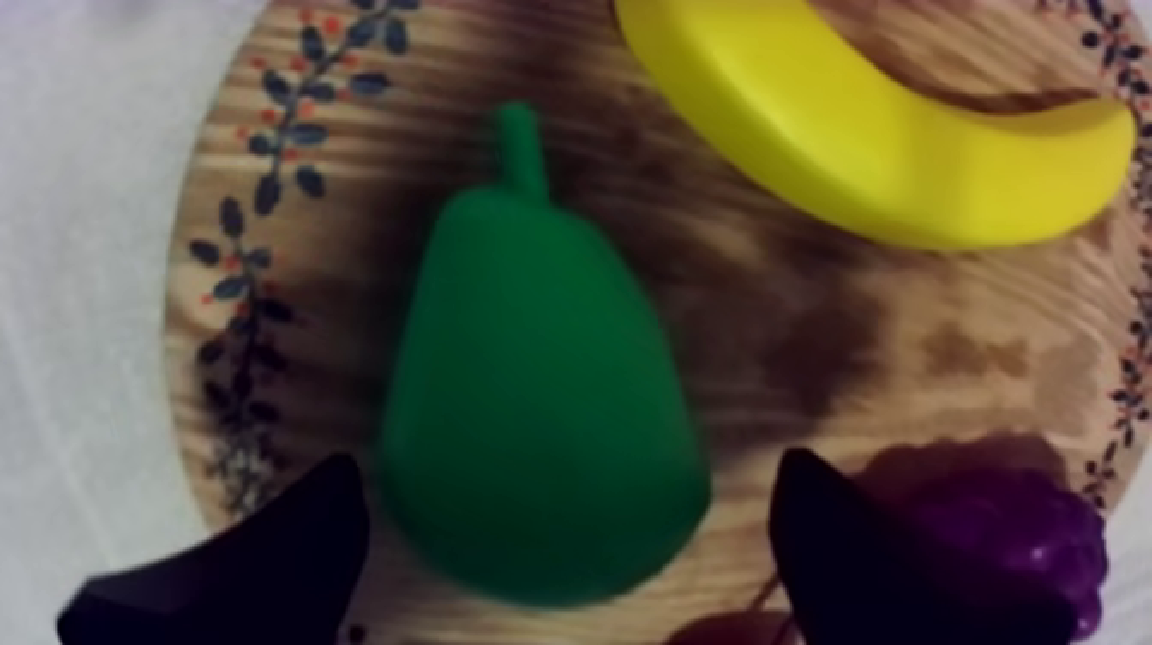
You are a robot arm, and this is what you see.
Write the position of the banana relative to the camera as x, y, z, in cm, using the axes x forward, y left, z up.

(10.9, -6.2, 2.7)

I need the 3D location of the pear in the camera's coordinate frame (x forward, y left, z up). What is it in cm?

(10.7, 0.8, -2.7)

